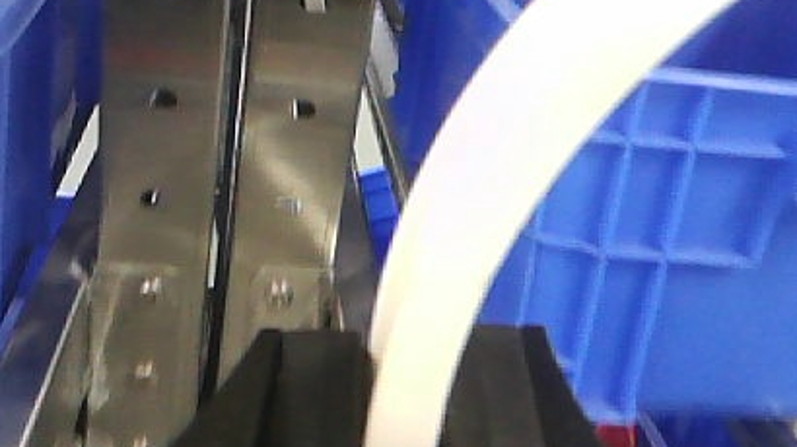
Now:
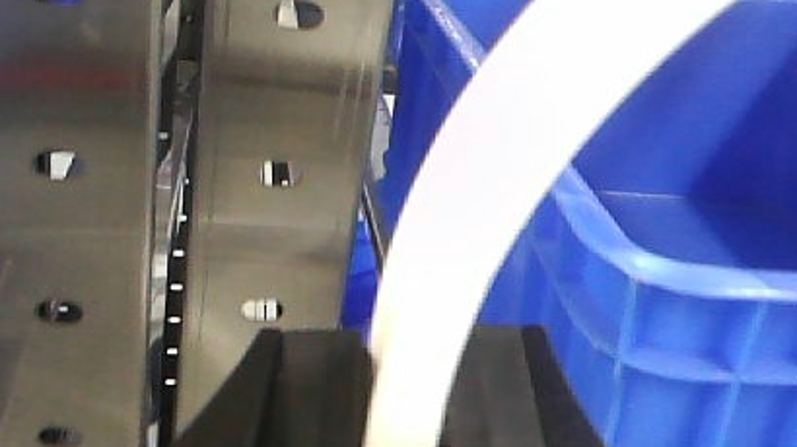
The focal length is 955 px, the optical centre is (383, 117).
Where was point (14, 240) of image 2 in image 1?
[132, 41]
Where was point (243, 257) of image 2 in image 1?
[288, 67]
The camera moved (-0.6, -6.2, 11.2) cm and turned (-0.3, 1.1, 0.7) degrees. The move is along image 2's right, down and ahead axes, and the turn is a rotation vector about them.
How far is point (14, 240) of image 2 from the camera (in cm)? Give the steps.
In image 1: (132, 41)
Lens distortion: small
Corrected for the turn = (132, 41) rotated by (0.3, -1.1, -0.7) degrees = (111, 39)
Shift in y = 39 - 240 = -201 px
Pixels from centre = 39 - 117 = -78 px
Depth = (focal length * move down - pixels from centre * move ahead) / shift = (955 * (-6.2) - (-78) * 11.2) / (-201) = (-5921 - (-873.6)) / (-201) = -5047.4 / (-201) = 25.1 cm
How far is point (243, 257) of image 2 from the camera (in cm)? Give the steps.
In image 1: (288, 67)
Lens distortion: small
Corrected for the turn = (288, 67) rotated by (0.3, -1.1, -0.7) degrees = (269, 63)
Shift in y = 63 - 257 = -194 px
Pixels from centre = 63 - 117 = -54 px
Depth = (focal length * move down - pixels from centre * move ahead) / shift = (955 * (-6.2) - (-54) * 11.2) / (-194) = (-5921 - (-604.8)) / (-194) = -5316.2 / (-194) = 27.4 cm
